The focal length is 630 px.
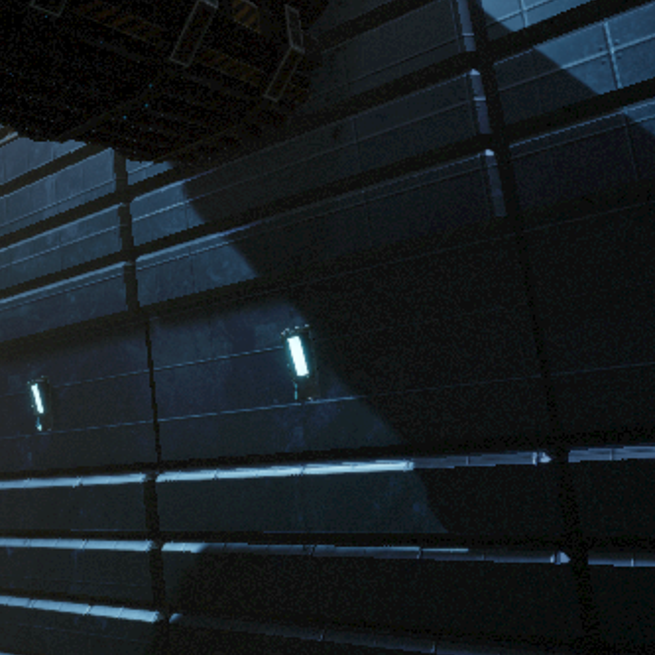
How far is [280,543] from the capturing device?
8451 millimetres

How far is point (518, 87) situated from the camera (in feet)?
20.0

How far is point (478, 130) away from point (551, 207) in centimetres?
116

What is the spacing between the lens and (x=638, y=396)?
583cm

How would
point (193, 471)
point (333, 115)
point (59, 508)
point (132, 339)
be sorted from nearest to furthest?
point (333, 115) < point (193, 471) < point (132, 339) < point (59, 508)

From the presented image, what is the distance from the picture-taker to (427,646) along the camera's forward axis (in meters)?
7.17

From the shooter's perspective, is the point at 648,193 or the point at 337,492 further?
the point at 337,492

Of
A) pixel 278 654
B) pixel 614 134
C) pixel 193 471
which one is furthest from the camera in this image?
pixel 193 471

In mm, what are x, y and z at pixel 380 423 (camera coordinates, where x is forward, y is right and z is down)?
(7583, 667, 1094)

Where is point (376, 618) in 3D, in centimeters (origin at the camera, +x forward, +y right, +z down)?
(749, 61, 320)

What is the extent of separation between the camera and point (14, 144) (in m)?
11.7

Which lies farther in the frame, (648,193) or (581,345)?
(581,345)

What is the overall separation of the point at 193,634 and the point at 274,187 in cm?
607

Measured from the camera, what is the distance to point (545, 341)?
633 centimetres

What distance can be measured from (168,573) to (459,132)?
7191 mm

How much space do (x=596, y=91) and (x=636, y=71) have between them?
0.39 meters

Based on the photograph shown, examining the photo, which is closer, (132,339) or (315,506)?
(315,506)

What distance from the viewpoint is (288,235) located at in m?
8.02

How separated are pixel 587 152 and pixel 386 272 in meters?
2.68

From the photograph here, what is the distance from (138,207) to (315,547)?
5.48m

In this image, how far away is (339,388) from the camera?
791 cm

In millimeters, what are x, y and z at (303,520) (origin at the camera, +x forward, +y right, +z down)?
(8061, -228, 2278)

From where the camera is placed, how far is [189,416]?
374 inches
